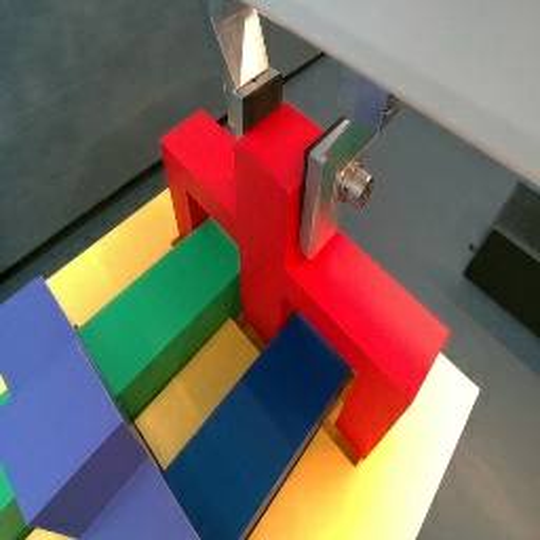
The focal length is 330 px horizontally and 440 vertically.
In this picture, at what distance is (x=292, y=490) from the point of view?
0.17 m

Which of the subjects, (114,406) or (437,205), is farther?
(437,205)

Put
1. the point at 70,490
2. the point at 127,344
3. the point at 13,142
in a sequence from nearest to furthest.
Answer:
the point at 70,490 → the point at 127,344 → the point at 13,142

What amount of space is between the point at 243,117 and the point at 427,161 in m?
0.32

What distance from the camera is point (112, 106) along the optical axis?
1.021 feet

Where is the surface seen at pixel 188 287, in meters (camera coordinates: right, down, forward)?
(-0.042, 0.007, 0.184)

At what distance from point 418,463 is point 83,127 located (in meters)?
0.33

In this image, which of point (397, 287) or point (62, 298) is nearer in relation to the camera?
point (397, 287)

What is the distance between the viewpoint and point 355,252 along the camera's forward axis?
5.91 inches

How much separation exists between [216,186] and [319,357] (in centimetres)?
8.3

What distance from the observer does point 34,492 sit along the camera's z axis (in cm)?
9.2

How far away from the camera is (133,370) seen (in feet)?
0.53

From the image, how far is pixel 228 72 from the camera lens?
123 mm

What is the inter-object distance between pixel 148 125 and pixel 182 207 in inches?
6.36

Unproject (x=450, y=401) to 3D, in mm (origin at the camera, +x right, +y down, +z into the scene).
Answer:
(109, 57, 190)

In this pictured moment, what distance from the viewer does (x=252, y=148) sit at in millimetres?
129

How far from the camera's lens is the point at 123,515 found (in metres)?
0.12

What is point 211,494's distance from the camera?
137 millimetres

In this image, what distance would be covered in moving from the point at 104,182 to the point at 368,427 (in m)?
0.28

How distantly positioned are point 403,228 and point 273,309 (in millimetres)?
207

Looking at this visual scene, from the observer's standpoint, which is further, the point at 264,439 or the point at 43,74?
the point at 43,74

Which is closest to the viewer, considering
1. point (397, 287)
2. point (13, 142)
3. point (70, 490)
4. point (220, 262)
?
point (70, 490)

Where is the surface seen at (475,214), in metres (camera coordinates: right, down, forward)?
(0.221, -0.045, 0.341)
